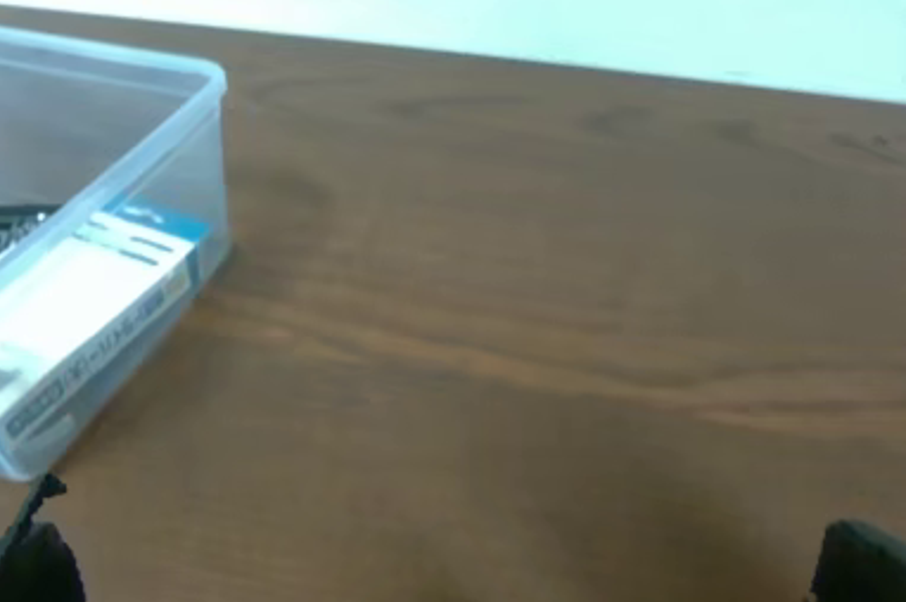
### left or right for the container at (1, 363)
Left.

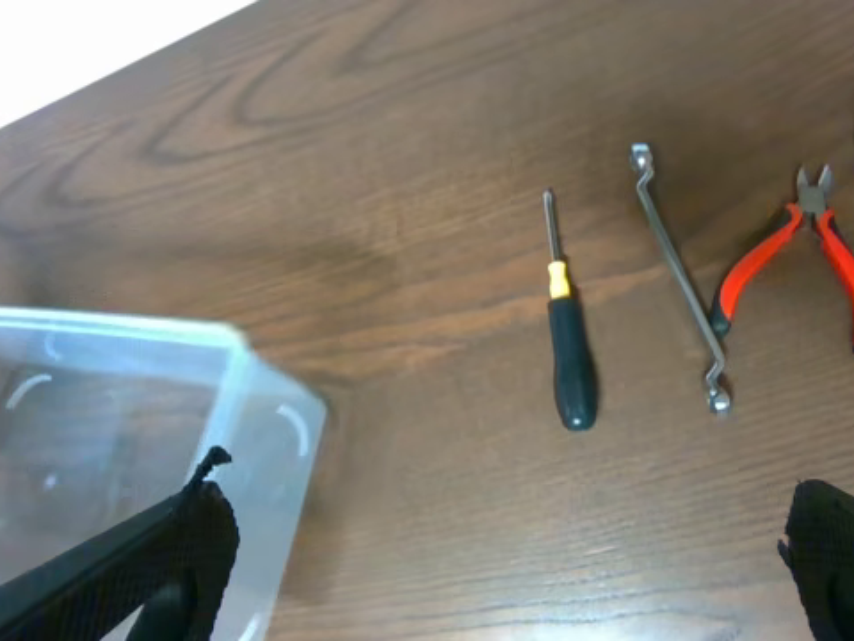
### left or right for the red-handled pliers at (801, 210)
Right.

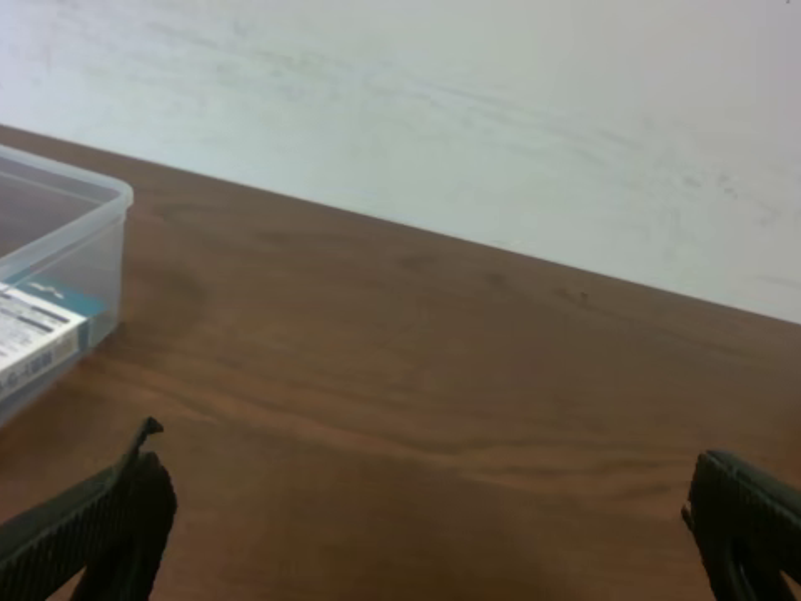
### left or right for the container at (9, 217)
Left.

